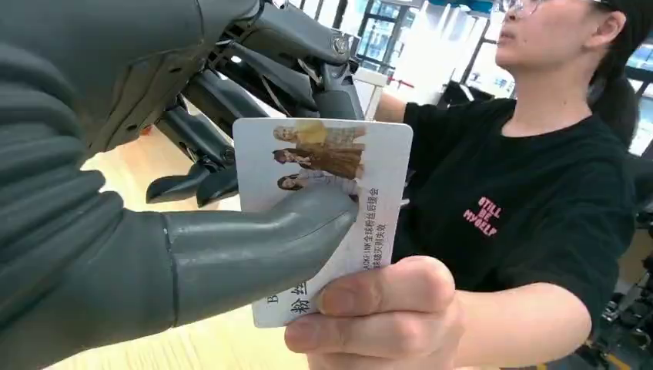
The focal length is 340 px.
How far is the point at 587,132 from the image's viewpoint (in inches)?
18.20

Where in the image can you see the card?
(378, 166)

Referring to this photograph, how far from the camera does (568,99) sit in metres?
0.481
